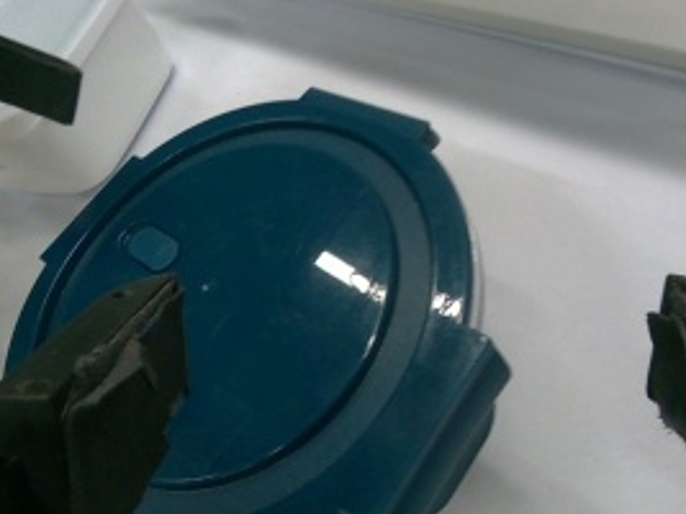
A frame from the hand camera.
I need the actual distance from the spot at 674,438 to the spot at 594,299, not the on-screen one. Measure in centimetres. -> The distance is about 5.1 cm.
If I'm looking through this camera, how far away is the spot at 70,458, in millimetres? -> Depth: 63 mm.
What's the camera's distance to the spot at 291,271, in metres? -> The camera is 0.155 m from the spot at 291,271.
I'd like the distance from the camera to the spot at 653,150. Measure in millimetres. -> About 213 mm.
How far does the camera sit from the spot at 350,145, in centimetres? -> Its depth is about 17.5 cm.
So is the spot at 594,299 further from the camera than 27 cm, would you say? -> No
